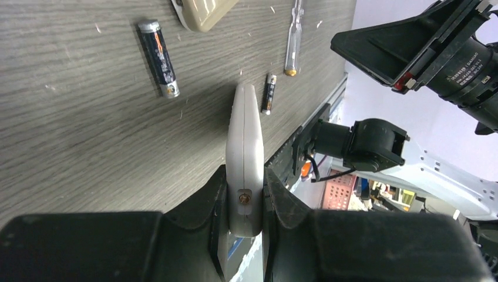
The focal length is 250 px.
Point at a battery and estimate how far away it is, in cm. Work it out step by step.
Pixel: (149, 26)
Edges: (147, 19), (172, 98)
Apparent size = √((172 - 147)² + (98 - 19)²) = 83 px
Real size ≈ 4.2 cm
Distance from the camera = focal length · real size / apparent size = 250 · 4.2 / 83 = 12.7 cm
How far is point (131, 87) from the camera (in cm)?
13.3
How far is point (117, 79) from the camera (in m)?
0.124
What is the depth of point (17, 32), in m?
0.088
